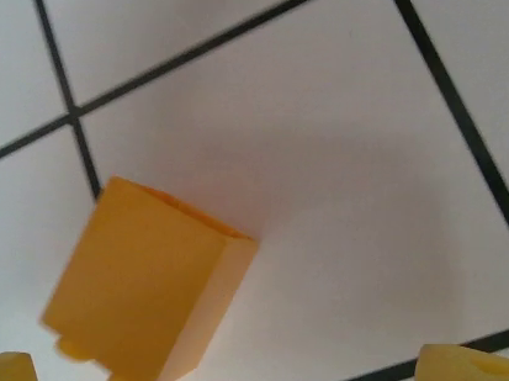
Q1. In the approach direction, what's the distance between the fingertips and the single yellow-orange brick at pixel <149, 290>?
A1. The single yellow-orange brick at pixel <149, 290> is 0.017 meters ahead.

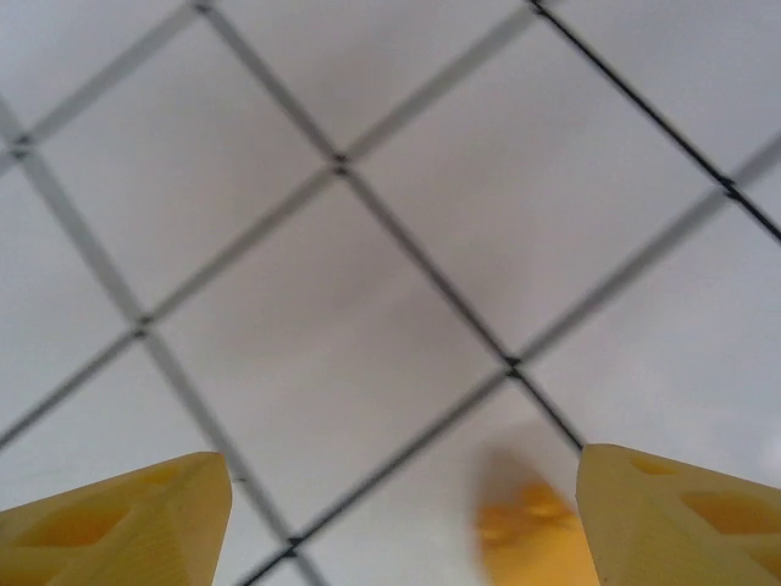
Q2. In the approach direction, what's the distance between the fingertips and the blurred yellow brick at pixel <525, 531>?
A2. The blurred yellow brick at pixel <525, 531> is 0.025 meters ahead.

